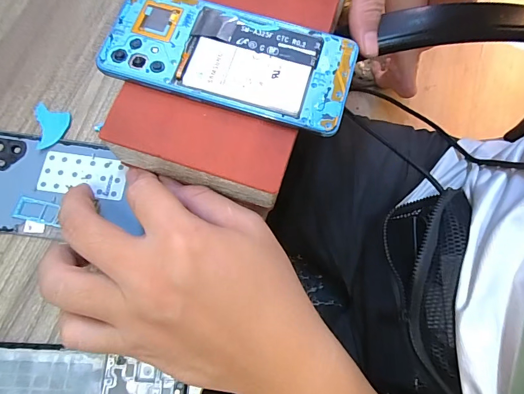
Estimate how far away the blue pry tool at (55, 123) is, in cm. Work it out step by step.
Edge pixels: (42, 102), (42, 150)
Physical span across the view ≈ 3.4 cm
Span in pixels = 150 − 102 = 48 px
Focal length ≈ 370 px
Distance from the camera = focal length × physical span / span in pixels = 370 × 3.4 / 48 = 26.2 cm
